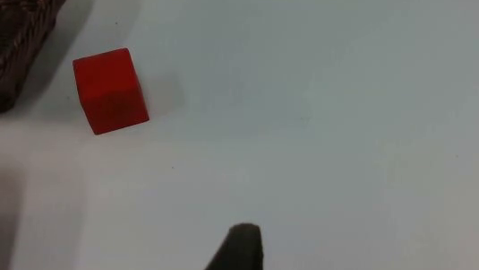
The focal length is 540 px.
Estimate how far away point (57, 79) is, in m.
0.530
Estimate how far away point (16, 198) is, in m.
0.446
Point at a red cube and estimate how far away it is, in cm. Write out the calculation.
Pixel: (109, 91)
Edge pixels: (99, 54), (119, 128)
Span in the image = sqrt((119 - 99)**2 + (128 - 54)**2) = 77 px
Actual span ~ 6.7 cm
Depth = focal length * actual span / span in the image = 540 * 6.7 / 77 = 47.0 cm
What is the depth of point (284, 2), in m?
0.601
